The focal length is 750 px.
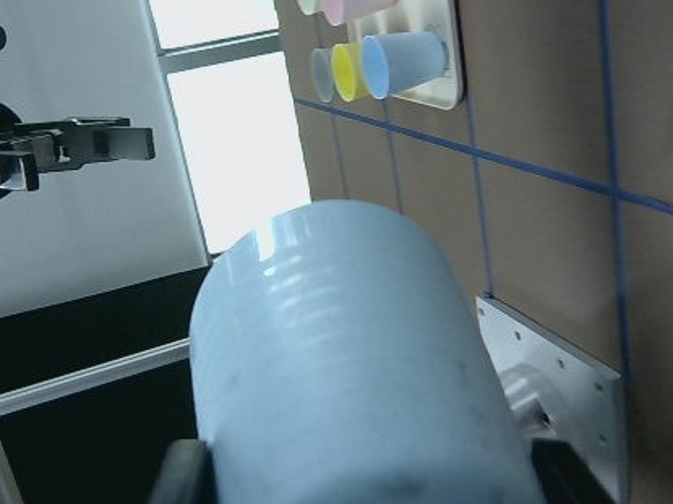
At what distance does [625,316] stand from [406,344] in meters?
0.645

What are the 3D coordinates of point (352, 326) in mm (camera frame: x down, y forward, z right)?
(13, 134, 3)

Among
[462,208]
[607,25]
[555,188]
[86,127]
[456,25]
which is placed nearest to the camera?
[86,127]

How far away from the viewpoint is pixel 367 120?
3.910 feet

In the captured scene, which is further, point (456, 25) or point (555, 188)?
point (456, 25)

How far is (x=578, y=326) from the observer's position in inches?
31.51

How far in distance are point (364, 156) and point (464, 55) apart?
1.373 ft

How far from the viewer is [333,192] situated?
1462 millimetres

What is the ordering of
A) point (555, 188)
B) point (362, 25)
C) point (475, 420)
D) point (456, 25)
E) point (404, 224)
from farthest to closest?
point (362, 25), point (456, 25), point (555, 188), point (404, 224), point (475, 420)

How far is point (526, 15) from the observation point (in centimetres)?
72.0

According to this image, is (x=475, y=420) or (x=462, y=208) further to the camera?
(x=462, y=208)

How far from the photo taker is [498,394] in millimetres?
135

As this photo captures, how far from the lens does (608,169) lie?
67.8 centimetres

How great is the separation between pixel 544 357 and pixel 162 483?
77.9 centimetres

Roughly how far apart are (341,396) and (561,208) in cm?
68.4

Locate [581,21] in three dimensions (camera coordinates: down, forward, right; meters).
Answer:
(-0.202, 0.651, 0.215)

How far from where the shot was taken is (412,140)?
104.9 centimetres

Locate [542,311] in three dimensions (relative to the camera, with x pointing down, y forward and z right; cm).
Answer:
(6.7, 86.0, 23.3)

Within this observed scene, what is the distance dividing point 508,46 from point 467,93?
0.109 m

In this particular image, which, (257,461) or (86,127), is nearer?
(257,461)

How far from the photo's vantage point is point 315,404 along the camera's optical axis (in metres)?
0.123

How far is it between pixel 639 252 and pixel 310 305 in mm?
597

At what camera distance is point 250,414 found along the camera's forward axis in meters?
0.130
